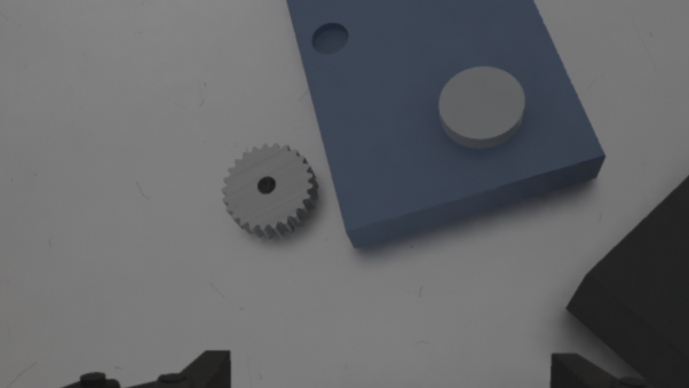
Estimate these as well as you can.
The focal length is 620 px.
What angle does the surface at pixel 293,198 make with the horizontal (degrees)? About 0°.
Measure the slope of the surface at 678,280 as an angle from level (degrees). About 0°.
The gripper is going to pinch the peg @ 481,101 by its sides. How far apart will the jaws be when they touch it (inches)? About 1.3 in.
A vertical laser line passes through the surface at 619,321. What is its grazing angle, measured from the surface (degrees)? About 0°.
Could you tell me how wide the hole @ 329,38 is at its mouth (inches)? About 0.7 in.
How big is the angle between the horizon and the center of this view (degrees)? About 64°.
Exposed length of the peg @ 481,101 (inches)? About 0.3 in.
